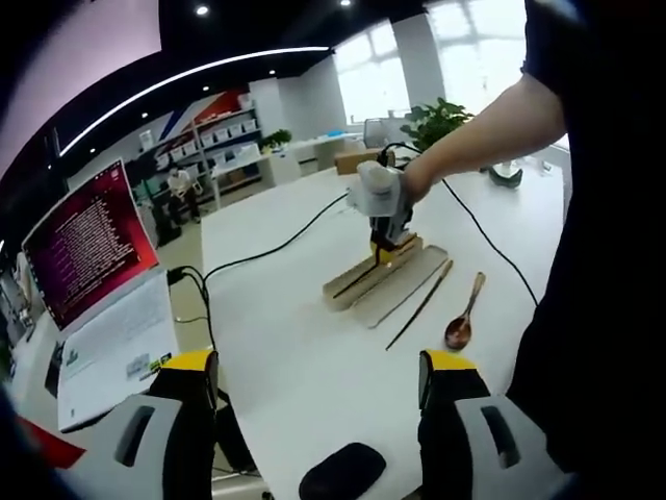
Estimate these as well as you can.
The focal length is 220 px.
(1) Camera distance of the surface at 289,82?
Solution: I'd say 175 inches.
(2) Camera distance of the surface at 402,342?
Solution: I'd say 11 inches.
(3) Camera distance of the surface at 469,160?
Solution: I'd say 10 inches.
